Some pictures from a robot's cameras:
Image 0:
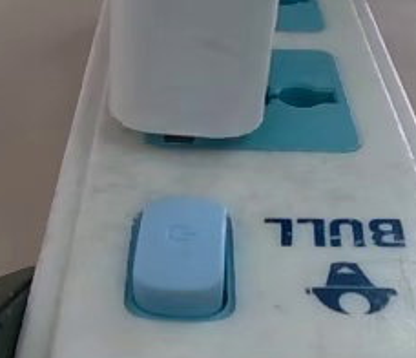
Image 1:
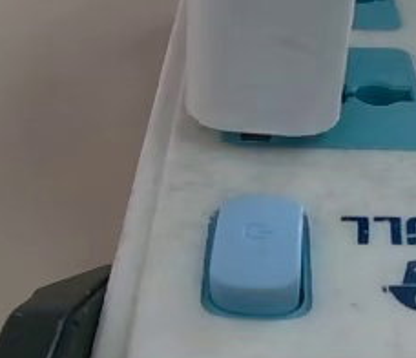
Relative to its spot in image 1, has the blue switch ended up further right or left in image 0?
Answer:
Left.
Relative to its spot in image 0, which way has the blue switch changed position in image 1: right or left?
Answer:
Right.
